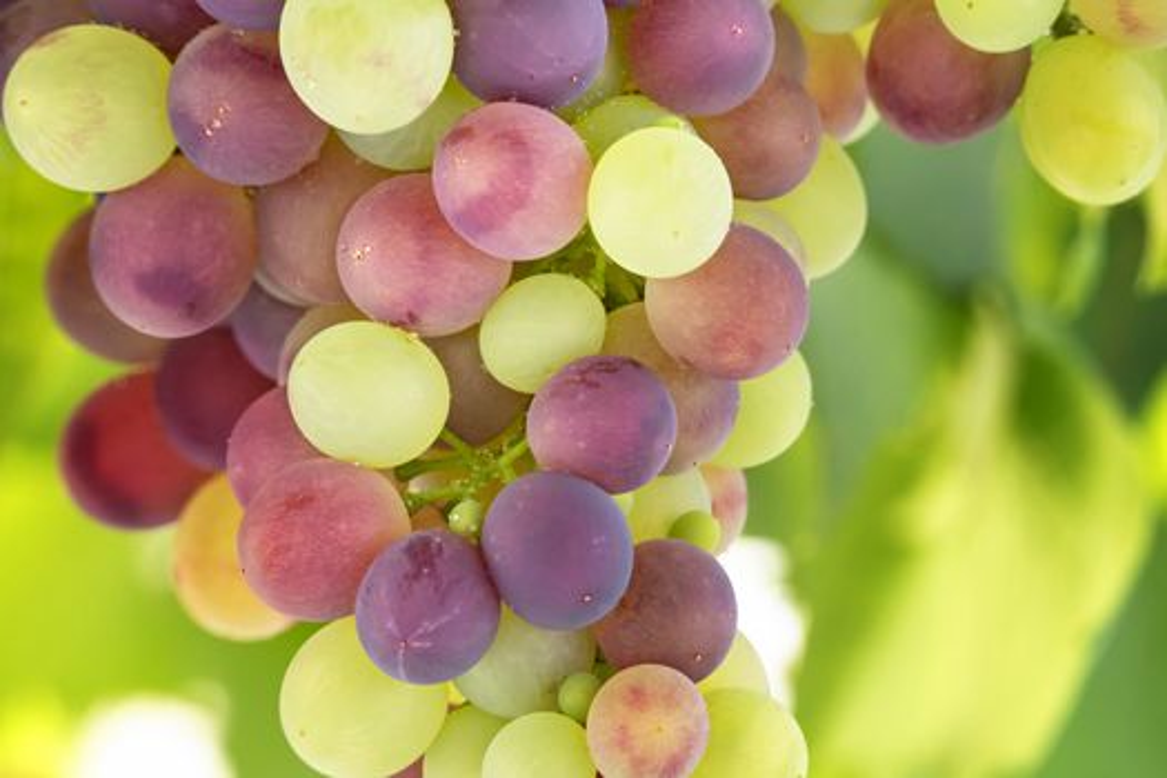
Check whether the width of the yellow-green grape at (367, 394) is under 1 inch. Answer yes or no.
Yes
